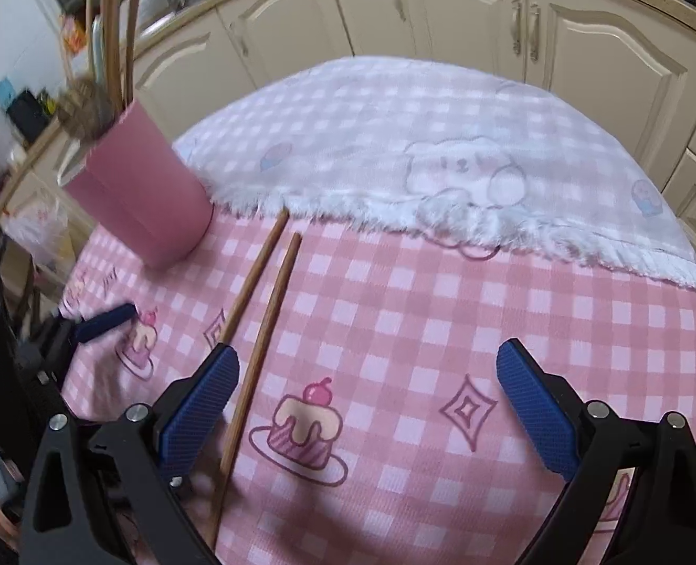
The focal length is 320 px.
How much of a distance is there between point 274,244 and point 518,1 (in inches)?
27.07

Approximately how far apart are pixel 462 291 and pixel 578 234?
7.4 centimetres

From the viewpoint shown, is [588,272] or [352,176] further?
[352,176]

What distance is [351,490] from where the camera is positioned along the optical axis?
0.128 meters

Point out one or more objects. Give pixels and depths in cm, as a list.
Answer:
- white fringed cloth (418, 165): 19.3 cm

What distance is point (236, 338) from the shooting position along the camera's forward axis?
0.179 meters

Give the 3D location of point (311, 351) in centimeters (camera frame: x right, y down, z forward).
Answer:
(-1.9, 3.5, 16.4)

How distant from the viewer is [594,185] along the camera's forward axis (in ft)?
0.495

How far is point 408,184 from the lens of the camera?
189mm

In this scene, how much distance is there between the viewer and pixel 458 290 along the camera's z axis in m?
0.155

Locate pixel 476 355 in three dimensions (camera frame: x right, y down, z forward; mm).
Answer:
(58, 35, 139)

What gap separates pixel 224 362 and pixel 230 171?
198 millimetres

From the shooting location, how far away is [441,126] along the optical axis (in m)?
0.205

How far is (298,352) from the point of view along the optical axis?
16.6cm

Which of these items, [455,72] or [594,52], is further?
[594,52]

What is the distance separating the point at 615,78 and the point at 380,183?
1.898ft

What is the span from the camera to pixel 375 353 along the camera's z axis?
0.506 feet

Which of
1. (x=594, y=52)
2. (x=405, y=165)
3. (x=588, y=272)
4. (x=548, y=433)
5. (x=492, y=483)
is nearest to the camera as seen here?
(x=548, y=433)
